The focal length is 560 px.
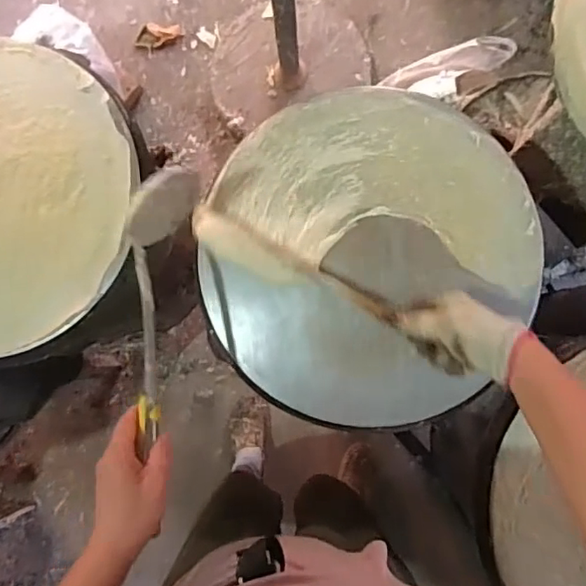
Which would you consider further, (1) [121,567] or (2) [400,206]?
(2) [400,206]

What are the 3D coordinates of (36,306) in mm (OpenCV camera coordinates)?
(-309, 16, 672)

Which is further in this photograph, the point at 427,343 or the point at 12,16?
the point at 12,16

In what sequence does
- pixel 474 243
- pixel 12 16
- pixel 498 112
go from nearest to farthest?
pixel 474 243 → pixel 498 112 → pixel 12 16

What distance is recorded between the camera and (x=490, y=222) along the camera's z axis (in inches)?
25.45

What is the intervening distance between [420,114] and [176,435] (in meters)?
1.13

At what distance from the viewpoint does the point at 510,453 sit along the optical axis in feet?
2.05

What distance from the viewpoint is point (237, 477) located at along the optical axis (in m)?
1.08

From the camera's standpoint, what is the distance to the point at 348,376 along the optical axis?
0.65m

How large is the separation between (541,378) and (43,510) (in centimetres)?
145.4

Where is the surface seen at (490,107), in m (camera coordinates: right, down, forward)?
(0.372, -0.350, 1.053)

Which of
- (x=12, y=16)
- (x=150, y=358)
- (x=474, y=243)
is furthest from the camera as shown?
(x=12, y=16)

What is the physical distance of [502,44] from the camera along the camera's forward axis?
1.43 metres

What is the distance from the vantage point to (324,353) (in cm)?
64.8

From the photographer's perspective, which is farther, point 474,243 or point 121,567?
point 474,243

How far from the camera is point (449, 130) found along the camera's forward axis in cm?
65.9

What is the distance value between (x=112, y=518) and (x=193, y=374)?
1028mm

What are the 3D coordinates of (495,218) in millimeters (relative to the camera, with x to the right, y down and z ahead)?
(235, -87, 647)

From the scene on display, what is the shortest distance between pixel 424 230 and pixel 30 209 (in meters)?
0.47

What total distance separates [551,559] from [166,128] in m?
1.34

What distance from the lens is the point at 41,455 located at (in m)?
1.52

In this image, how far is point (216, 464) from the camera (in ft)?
4.90

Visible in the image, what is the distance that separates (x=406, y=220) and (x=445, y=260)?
6.4 centimetres
